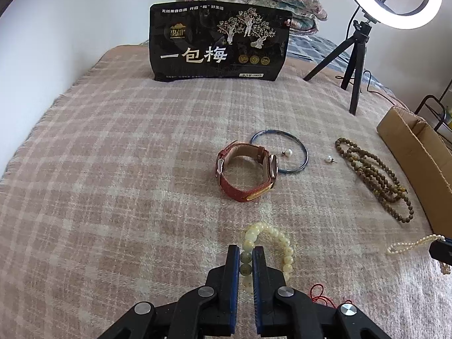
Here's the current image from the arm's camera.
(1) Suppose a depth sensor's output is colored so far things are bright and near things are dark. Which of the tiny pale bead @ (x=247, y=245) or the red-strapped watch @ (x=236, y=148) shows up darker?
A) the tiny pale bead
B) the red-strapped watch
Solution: A
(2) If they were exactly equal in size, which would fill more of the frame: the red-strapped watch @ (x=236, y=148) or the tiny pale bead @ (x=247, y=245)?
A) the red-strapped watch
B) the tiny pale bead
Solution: B
